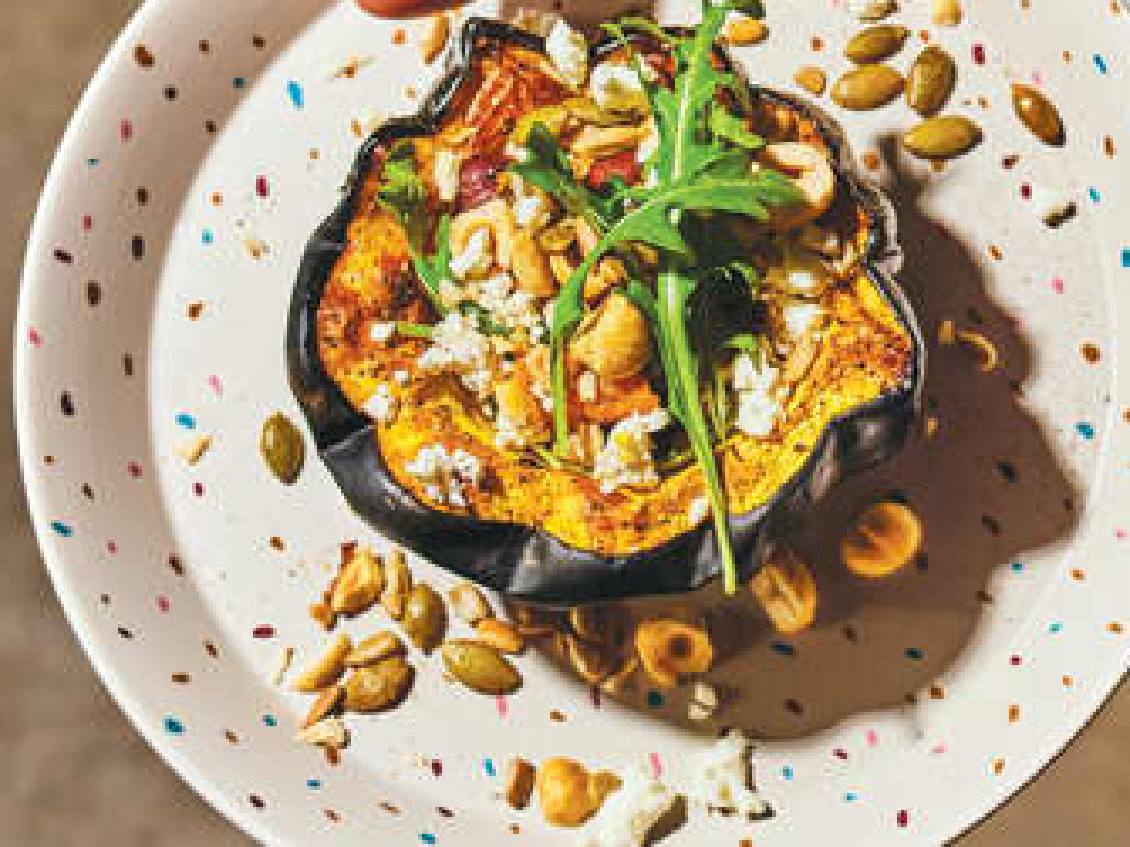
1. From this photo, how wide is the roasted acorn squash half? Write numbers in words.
Twelve centimetres.
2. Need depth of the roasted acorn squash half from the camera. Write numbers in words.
Forty-one centimetres.
